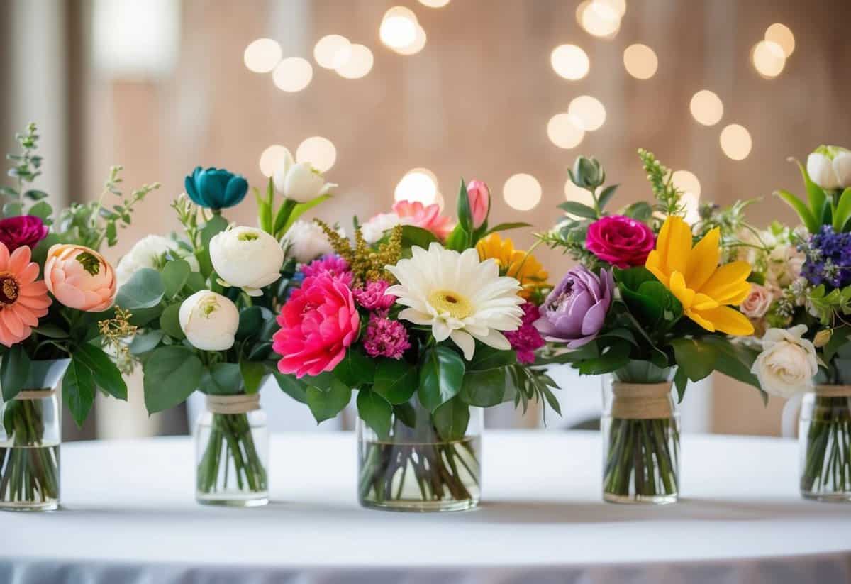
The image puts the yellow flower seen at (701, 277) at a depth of 1.29 m.
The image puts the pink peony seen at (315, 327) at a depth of 1.23 m.
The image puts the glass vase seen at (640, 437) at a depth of 1.36 m.
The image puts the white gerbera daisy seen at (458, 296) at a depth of 1.25 m.
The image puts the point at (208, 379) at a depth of 1.35 m.
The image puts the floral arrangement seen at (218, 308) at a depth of 1.27 m.
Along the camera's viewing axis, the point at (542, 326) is 1.30 m out.
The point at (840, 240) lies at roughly 1.32 m from the camera.
